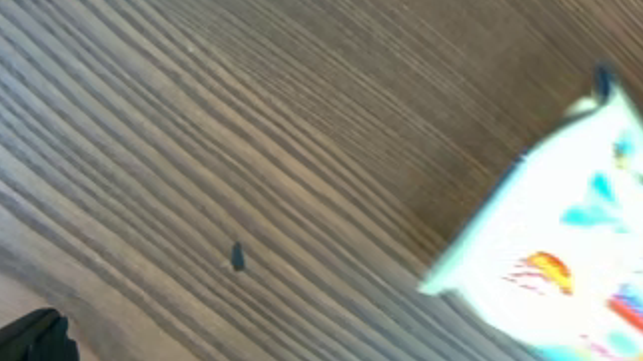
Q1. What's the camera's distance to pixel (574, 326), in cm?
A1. 32.3 cm

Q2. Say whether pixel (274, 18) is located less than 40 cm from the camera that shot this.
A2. yep

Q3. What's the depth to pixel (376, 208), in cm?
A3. 30.1 cm

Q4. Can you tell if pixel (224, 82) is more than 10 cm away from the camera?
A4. yep

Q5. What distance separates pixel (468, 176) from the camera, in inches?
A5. 11.9 in

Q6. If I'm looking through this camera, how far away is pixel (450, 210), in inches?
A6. 12.1 in

